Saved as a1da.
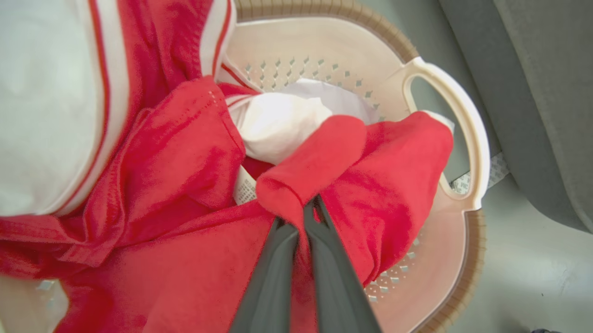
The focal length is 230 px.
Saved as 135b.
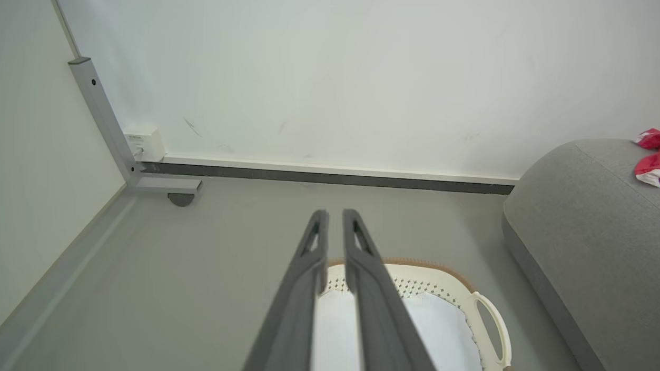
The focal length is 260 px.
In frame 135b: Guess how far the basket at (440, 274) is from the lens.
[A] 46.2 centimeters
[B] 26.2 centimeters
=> A
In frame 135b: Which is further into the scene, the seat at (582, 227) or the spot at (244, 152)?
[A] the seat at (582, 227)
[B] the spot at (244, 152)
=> B
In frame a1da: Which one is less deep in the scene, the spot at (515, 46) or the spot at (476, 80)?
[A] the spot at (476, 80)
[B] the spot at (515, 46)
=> B
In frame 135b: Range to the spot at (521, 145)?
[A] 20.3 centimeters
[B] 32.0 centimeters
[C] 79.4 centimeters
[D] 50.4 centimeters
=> C
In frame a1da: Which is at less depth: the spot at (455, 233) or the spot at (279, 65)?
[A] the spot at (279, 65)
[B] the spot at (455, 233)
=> B
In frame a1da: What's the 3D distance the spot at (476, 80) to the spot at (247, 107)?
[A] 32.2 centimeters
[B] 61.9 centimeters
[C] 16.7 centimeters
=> A
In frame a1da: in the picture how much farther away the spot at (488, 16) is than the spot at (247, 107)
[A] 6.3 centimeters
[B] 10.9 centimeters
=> B
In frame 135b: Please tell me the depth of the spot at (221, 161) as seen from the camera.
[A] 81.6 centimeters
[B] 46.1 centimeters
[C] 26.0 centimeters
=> A
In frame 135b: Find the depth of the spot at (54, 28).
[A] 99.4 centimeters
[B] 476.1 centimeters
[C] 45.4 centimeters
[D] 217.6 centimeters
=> C
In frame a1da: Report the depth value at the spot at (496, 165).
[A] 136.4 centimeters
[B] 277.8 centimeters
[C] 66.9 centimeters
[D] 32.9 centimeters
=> D
